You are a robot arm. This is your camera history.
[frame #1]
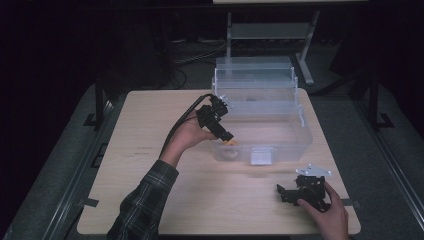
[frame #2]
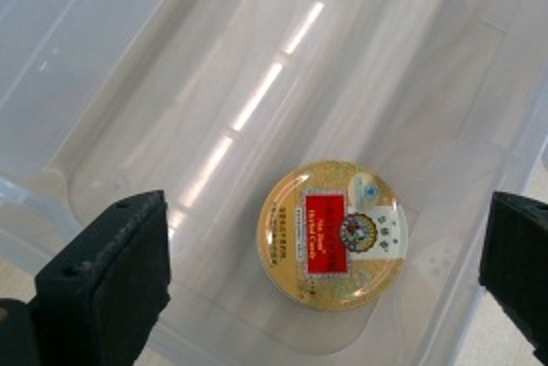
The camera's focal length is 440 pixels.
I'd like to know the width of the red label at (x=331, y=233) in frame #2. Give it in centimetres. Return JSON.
{"value_cm": 1.5}

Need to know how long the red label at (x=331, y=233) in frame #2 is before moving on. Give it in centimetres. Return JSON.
{"value_cm": 3.6}

